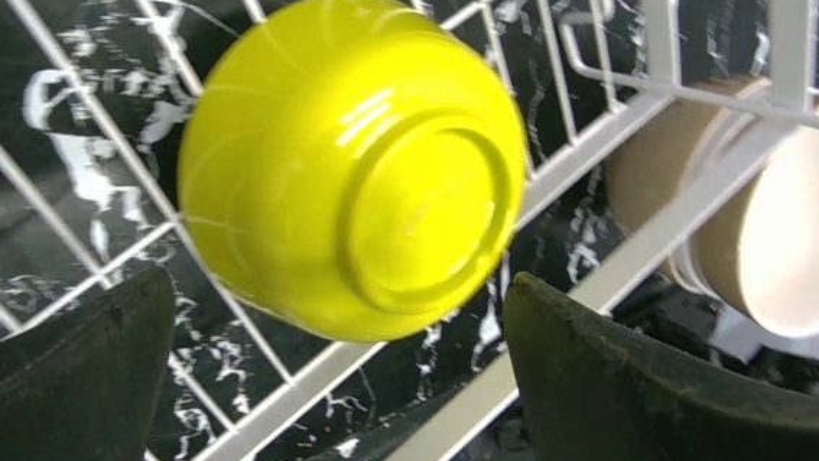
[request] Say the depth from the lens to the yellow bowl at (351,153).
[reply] 0.158 m
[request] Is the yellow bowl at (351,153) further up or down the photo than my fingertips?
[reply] up
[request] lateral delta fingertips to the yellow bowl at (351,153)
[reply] 0.004 m right
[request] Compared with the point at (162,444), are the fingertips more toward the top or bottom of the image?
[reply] top
